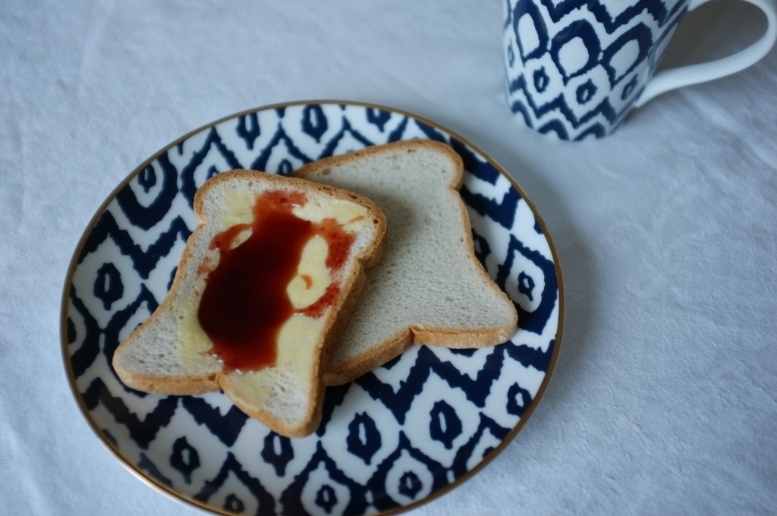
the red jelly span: 3.1 inches
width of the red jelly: 2.1 inches
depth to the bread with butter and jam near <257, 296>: 15.6 inches
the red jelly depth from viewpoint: 15.8 inches
